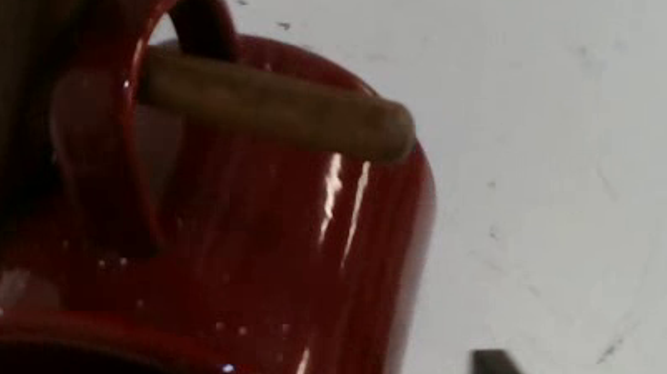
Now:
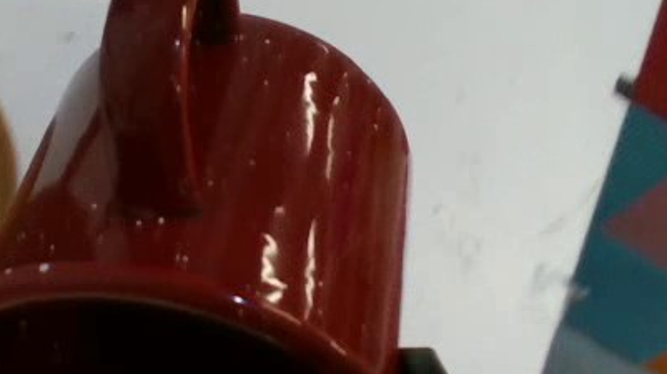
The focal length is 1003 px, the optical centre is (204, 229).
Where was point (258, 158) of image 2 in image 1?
moved
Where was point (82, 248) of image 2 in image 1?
moved
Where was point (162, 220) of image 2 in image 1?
moved
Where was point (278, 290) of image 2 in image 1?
moved
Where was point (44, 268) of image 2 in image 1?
moved
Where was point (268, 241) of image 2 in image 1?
moved
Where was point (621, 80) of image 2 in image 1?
out of view
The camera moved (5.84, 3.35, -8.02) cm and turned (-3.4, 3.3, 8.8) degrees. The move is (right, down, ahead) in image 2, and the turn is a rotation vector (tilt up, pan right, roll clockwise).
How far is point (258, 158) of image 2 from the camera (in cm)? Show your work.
In image 1: it moved, so can't triangulate
Estimated depth ≈ 15.9 cm
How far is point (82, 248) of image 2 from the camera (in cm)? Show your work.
In image 1: it moved, so can't triangulate
Estimated depth ≈ 14.2 cm
